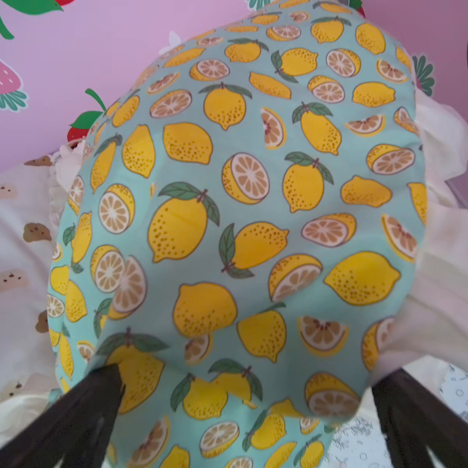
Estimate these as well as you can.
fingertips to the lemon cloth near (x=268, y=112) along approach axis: 72 millimetres
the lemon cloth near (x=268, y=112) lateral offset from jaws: 10 millimetres right
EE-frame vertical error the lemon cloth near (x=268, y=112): 79 millimetres up
